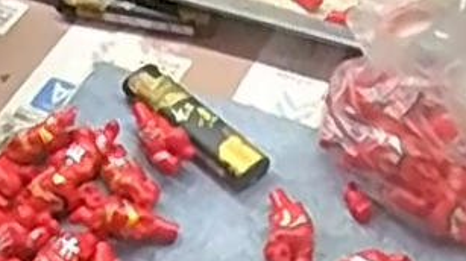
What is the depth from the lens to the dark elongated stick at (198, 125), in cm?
45.0
